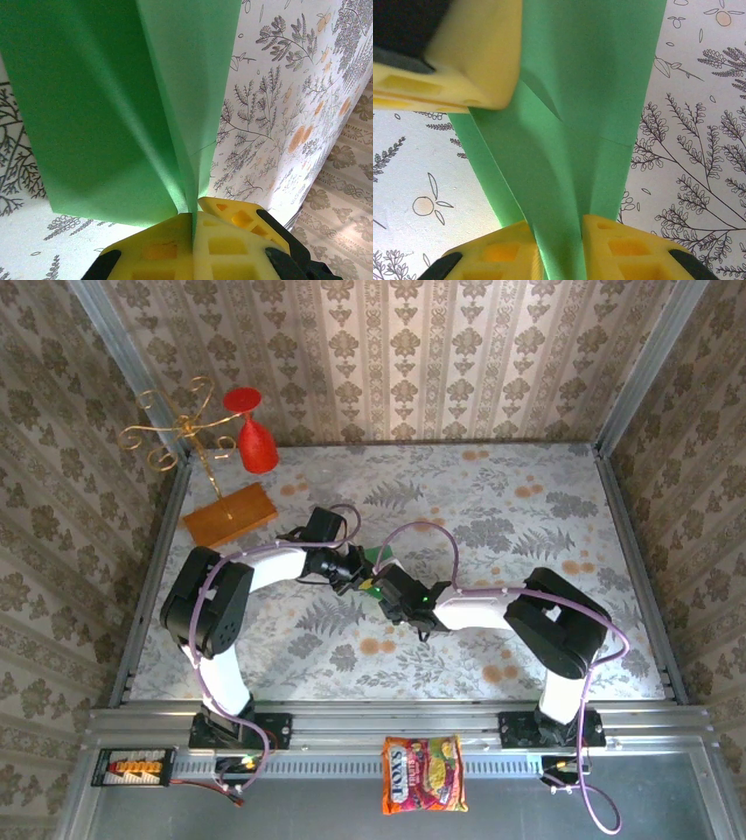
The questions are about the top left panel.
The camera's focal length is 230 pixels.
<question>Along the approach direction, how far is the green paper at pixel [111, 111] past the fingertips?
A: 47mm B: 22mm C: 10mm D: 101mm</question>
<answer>C: 10mm</answer>
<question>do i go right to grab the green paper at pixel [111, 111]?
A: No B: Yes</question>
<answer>A: No</answer>
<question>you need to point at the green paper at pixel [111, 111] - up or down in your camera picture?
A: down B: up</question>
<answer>B: up</answer>
